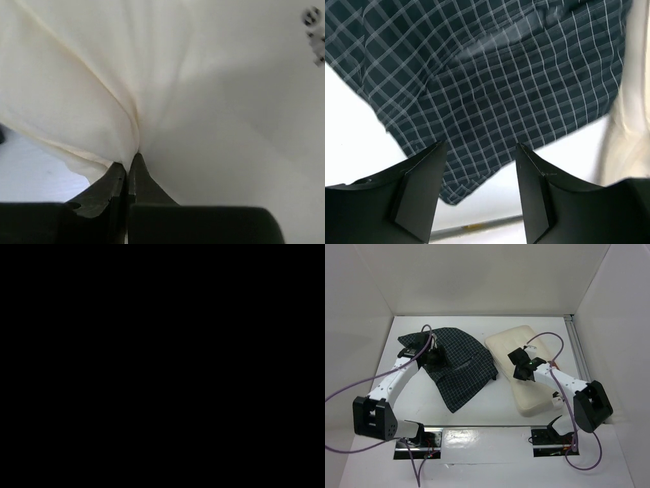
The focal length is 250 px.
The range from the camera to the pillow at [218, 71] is 17 centimeters.
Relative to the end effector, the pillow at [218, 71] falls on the right.
